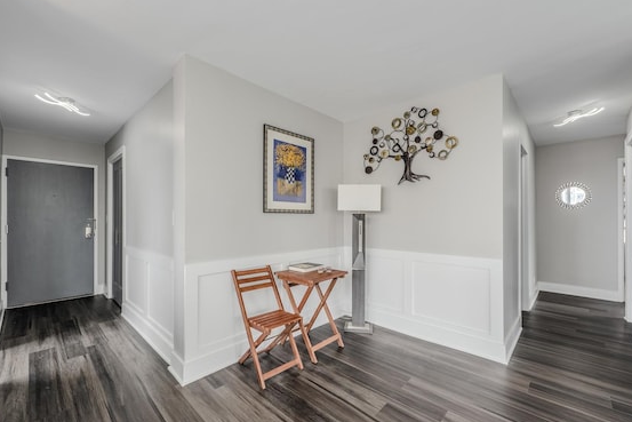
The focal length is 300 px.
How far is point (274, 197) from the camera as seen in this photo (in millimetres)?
2990

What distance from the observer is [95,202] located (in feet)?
15.6

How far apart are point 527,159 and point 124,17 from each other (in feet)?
15.5

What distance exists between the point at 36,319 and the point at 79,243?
1.30m

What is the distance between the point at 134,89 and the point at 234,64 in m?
1.17

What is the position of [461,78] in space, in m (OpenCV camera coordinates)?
(1.30, -1.19, 2.70)

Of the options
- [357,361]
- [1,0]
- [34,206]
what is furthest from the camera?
[34,206]

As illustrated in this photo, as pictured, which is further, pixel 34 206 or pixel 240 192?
pixel 34 206

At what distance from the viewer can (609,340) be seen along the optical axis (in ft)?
9.99

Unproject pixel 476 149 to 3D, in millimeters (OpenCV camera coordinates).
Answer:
(1470, -566, 2767)

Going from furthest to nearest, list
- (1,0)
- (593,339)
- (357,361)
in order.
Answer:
(593,339) > (357,361) > (1,0)

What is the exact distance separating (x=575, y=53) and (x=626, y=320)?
3279mm

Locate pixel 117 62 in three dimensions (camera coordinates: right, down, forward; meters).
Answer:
(-1.59, -1.19, 2.43)

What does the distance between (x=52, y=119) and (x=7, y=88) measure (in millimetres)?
882

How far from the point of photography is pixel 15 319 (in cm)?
363

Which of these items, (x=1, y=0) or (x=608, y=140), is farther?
(x=608, y=140)

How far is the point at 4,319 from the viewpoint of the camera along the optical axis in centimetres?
362

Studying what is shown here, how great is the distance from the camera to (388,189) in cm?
341

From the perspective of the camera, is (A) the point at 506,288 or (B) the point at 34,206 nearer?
(A) the point at 506,288

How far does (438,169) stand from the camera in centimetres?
301

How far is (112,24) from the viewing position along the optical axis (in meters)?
1.98

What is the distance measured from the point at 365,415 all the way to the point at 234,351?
1.22 m

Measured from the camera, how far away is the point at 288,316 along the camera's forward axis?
8.34 ft
